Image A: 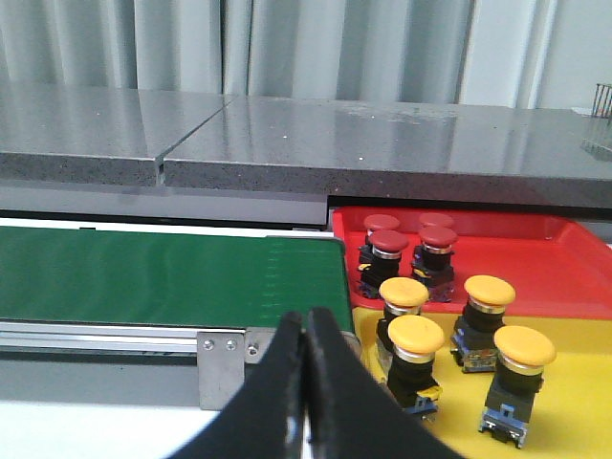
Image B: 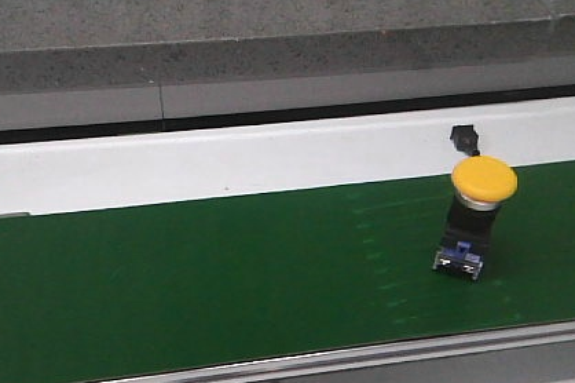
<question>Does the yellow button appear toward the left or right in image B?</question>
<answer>right</answer>
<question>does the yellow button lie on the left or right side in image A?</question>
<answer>right</answer>
